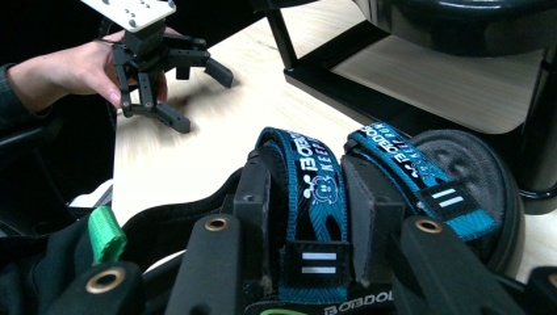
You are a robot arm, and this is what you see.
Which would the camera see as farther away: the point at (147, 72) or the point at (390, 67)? the point at (147, 72)
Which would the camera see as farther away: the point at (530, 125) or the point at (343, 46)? the point at (343, 46)
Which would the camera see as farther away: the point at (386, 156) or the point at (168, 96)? the point at (168, 96)
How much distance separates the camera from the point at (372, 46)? 0.315 m
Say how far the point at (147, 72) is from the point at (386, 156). 0.311 m
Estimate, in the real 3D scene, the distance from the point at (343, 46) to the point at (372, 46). 0.032 m
